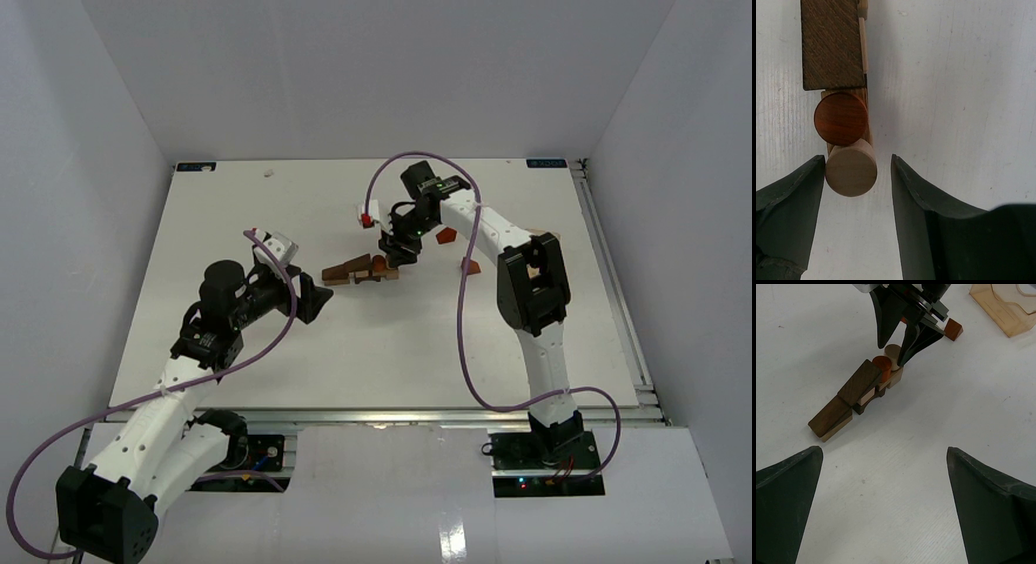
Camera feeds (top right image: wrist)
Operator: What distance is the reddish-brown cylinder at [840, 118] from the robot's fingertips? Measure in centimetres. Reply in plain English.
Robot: Straight-line range from the fingertips to the reddish-brown cylinder at [840, 118]: 3.2 cm.
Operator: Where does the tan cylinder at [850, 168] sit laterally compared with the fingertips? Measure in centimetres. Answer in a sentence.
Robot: To line the gripper up with the tan cylinder at [850, 168], it needs to move 0.3 cm left.
